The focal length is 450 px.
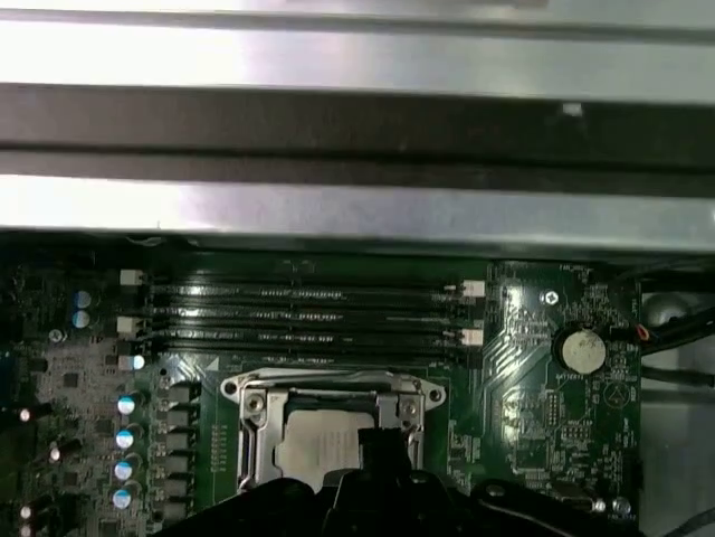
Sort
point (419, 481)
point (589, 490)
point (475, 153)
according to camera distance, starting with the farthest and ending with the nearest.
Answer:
point (589, 490), point (419, 481), point (475, 153)

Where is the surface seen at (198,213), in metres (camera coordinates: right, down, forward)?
(-0.020, -0.008, 0.056)

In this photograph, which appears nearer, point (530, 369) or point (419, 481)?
point (419, 481)

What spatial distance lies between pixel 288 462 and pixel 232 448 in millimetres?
28

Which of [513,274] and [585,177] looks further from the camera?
[513,274]

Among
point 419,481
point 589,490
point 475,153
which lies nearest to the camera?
point 475,153

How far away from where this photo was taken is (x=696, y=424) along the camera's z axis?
0.713 feet

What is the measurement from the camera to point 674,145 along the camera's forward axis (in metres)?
0.055

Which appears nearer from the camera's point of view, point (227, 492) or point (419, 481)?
point (419, 481)

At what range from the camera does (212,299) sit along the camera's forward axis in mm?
203

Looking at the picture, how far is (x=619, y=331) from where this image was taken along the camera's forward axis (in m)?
0.202

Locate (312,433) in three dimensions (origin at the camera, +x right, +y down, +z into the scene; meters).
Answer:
(-0.019, 0.071, 0.195)

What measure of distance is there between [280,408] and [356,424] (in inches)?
1.35

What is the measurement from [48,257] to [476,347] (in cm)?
20.0

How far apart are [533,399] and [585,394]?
25 mm

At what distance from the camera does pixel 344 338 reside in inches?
7.98

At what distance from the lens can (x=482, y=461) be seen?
20.3 cm

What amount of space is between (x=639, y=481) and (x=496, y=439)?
0.220 feet

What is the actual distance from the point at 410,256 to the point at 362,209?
15.1 cm

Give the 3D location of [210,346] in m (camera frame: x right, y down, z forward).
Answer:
(-0.066, 0.034, 0.204)

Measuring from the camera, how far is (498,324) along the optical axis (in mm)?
205

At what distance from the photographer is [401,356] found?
0.664ft

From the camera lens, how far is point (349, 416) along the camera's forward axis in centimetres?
19.5
